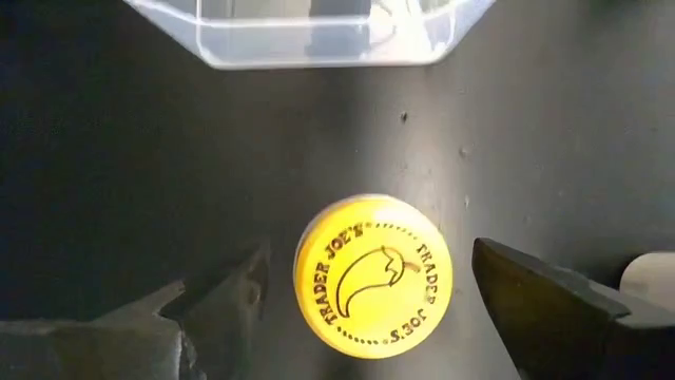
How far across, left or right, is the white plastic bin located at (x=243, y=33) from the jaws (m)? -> It comes to 0.060m left.
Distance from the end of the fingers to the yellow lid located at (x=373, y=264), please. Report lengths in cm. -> Looks like 0.6cm.
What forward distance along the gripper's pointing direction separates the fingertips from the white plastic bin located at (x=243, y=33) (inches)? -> Roughly 3.5in ahead of the tips.
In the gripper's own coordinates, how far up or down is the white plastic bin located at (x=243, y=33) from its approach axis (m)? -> Shift 0.071m up.
